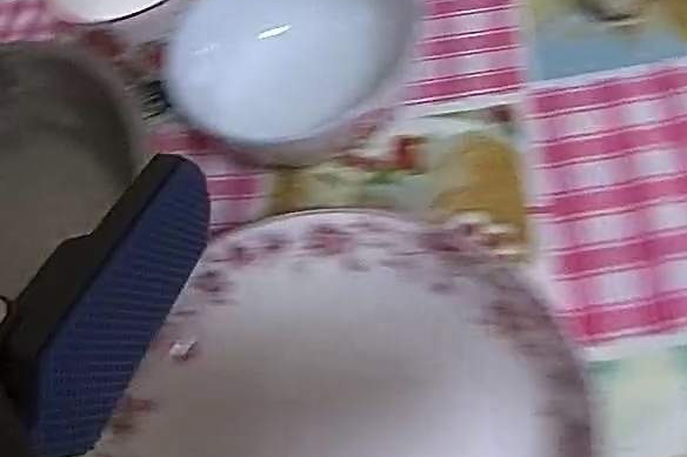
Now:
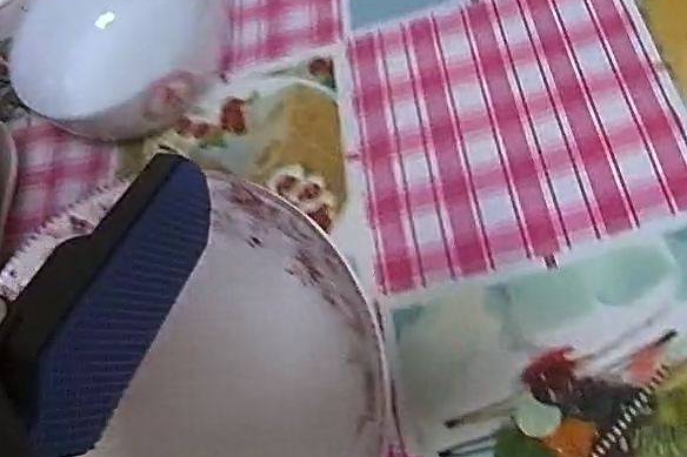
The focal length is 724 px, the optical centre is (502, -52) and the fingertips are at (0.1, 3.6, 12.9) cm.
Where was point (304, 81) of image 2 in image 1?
[484, 128]
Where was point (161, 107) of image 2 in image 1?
[344, 141]
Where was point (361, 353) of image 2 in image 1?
[564, 405]
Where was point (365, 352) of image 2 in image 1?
[569, 405]
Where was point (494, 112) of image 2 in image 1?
[681, 179]
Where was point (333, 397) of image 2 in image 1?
[526, 447]
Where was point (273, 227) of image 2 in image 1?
[467, 274]
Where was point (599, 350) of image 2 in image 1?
out of view
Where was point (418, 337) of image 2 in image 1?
[605, 391]
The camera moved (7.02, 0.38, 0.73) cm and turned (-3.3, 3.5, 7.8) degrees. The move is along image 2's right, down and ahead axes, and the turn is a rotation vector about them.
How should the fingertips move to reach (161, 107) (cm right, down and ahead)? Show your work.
Same point in image 1: (344, 141)
Lens distortion: too large to triangulate
Estimated depth ≈ 25.9 cm
Right of the camera ≈ -13.5 cm
Down from the camera ≈ 6.3 cm
Offset = (right, down, depth) − fingertips = (-13.5, 6.3, 25.9) − (0.1, 3.6, 12.9) = (-13.6, 2.7, 13.0) cm
Is that point where the fingertips would close? no
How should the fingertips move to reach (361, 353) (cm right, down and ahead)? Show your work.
Same point in image 1: (564, 405)
Lens distortion: too large to triangulate
Estimated depth ≈ 19.9 cm
Right of the camera ≈ -4.4 cm
Down from the camera ≈ 12.7 cm
Offset = (right, down, depth) − fingertips = (-4.4, 12.7, 19.9) − (0.1, 3.6, 12.9) = (-4.5, 9.1, 7.0) cm
Is that point where the fingertips would close? no
